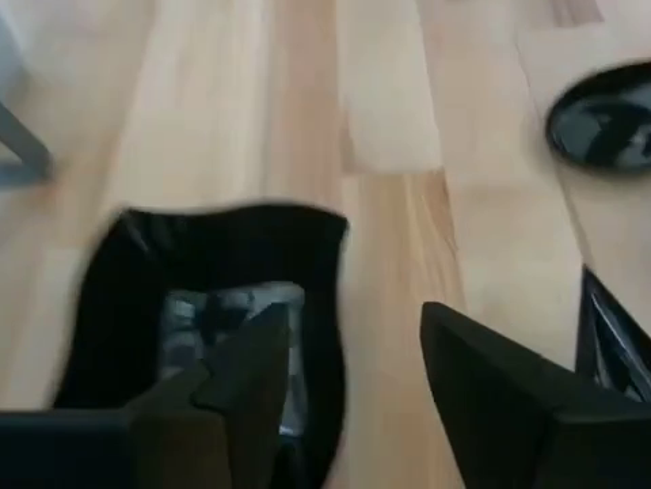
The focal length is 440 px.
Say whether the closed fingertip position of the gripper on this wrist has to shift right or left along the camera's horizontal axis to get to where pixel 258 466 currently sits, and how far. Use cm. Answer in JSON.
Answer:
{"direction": "left", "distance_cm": 2.0}

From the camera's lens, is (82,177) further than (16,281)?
Yes

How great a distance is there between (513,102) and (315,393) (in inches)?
6.02

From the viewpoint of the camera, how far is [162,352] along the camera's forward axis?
16.0 cm

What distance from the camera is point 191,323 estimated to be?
0.539 ft

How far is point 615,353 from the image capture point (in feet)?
0.411

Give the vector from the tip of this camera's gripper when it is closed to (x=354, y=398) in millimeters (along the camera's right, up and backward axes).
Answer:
(2, -32, -38)

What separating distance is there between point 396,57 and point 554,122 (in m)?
0.083

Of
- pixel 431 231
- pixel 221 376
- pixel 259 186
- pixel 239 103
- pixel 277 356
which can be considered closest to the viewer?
pixel 221 376

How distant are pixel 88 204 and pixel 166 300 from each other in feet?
0.250

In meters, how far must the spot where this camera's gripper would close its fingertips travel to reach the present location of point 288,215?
0.051

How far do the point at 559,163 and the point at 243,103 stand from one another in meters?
0.147

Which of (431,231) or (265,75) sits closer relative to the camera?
(431,231)

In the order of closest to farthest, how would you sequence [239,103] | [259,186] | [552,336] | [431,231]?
1. [552,336]
2. [431,231]
3. [259,186]
4. [239,103]

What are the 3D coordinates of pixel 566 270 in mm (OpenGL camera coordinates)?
(87, -10, -160)

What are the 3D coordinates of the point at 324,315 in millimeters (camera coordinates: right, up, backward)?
(0, -26, -161)

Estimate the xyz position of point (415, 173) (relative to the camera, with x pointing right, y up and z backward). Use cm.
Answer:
(3.8, 3.0, -18.8)

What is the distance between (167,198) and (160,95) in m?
0.069

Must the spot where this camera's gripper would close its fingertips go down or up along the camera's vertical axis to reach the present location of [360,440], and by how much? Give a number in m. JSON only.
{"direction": "down", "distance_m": 0.043}

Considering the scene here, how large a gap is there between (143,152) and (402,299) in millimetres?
143

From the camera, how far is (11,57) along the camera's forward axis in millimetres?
248

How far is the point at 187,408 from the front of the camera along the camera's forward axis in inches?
2.23

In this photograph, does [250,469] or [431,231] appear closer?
[250,469]

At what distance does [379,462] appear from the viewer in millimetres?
138

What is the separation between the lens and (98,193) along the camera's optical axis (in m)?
0.204

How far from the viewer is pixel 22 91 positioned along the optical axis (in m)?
0.247

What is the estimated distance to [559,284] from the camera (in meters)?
0.158
